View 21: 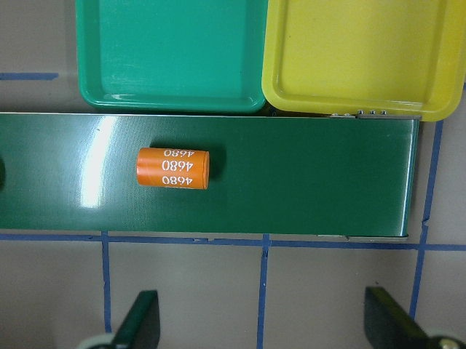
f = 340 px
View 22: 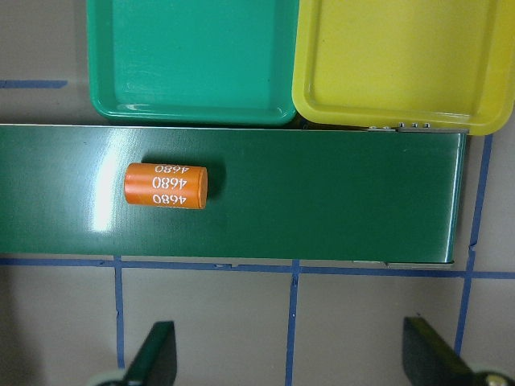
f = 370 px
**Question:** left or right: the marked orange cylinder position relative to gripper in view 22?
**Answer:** left

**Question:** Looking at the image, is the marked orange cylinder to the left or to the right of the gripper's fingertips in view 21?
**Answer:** left

